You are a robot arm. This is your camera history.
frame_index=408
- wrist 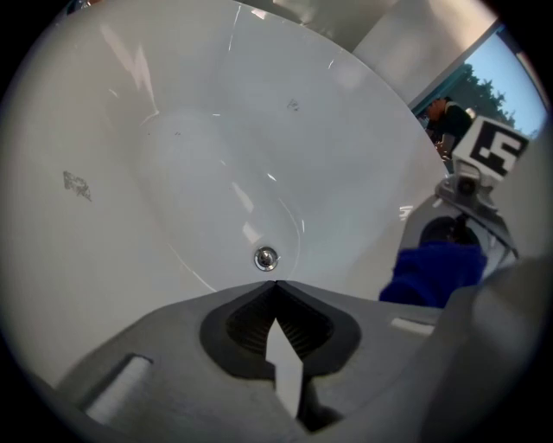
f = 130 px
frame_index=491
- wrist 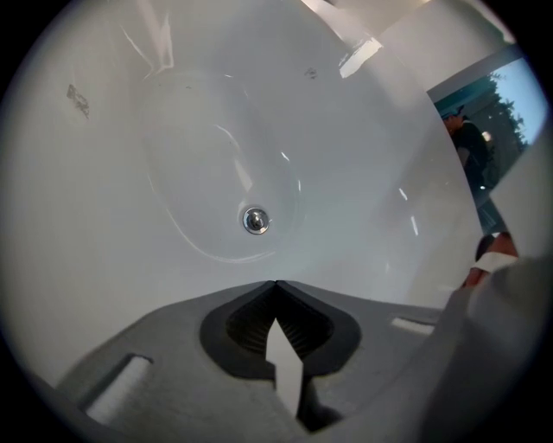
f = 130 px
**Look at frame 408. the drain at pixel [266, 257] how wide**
That'd be about 0.064m.

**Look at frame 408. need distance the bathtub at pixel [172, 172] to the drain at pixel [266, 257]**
Around 0.388m, point to point.

